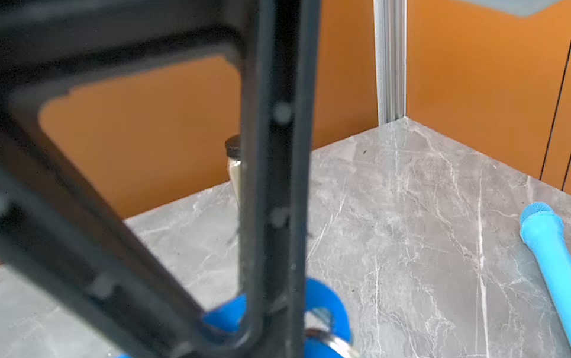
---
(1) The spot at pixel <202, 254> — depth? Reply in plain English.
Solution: It's 54.4 cm away.
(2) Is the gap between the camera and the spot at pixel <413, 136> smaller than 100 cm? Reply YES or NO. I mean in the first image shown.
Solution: YES
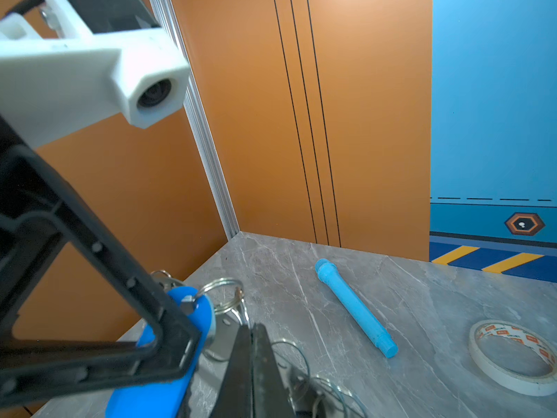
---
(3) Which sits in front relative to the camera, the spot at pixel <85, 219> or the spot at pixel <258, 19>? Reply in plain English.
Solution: The spot at pixel <85, 219> is nearer the lens.
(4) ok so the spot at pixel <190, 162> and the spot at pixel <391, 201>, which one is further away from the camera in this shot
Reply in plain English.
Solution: That would be the spot at pixel <190, 162>.
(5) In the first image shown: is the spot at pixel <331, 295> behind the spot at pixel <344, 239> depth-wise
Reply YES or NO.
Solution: NO
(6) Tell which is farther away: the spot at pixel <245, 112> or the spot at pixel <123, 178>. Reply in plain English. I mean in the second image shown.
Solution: The spot at pixel <245, 112>.
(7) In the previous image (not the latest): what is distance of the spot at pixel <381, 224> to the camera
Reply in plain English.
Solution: That's 52.8 cm.
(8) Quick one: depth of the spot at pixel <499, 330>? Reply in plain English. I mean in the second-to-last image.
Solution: About 35.0 cm.
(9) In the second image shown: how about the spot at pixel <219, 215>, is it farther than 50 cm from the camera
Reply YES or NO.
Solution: YES
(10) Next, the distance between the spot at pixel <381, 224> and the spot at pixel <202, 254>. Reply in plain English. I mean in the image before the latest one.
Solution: The distance is about 23.5 cm.
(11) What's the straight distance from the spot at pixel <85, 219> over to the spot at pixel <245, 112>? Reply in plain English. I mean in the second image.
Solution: ~66.5 cm
